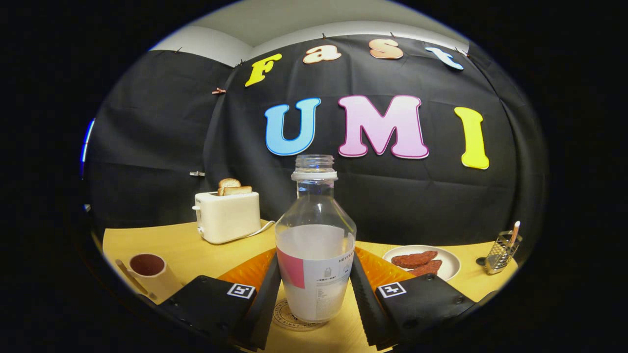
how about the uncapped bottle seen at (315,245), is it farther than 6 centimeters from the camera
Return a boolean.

true

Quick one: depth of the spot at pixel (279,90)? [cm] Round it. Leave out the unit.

71

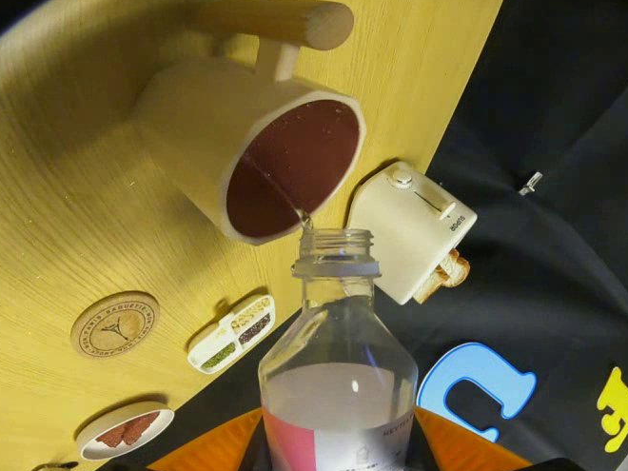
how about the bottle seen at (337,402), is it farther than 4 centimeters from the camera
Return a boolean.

true

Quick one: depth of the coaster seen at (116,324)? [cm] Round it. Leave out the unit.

22

